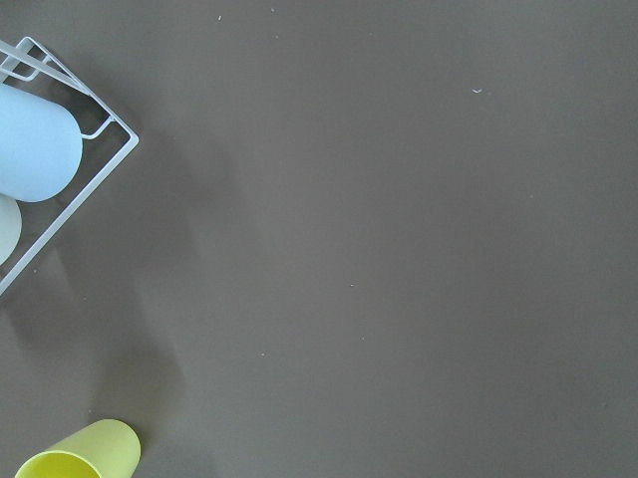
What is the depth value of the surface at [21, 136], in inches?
11.6 in

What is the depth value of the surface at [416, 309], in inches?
15.9 in

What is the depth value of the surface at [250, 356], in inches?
16.1 in

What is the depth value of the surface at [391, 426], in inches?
16.0 in

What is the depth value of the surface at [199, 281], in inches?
16.1 in

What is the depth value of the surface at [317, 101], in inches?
15.7 in

